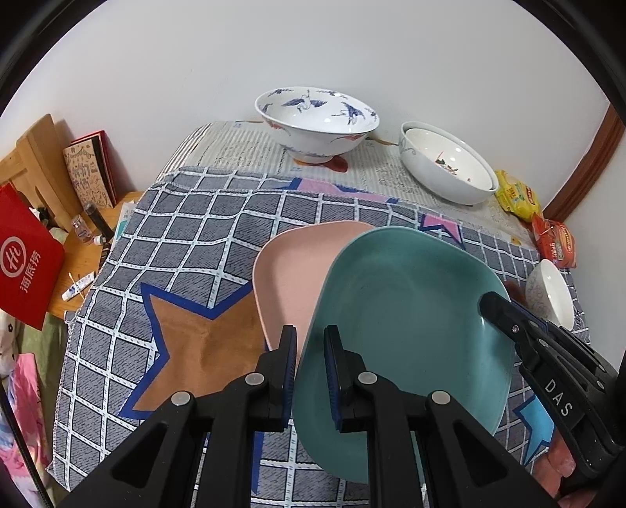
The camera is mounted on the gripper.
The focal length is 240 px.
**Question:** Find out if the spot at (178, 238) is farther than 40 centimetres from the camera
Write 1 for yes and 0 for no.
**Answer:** 0

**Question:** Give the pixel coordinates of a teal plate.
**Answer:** (407, 321)

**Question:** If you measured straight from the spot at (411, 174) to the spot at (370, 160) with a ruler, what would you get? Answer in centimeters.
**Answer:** approx. 7.5 centimetres

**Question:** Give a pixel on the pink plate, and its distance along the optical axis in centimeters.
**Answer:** (290, 274), 22.6 centimetres

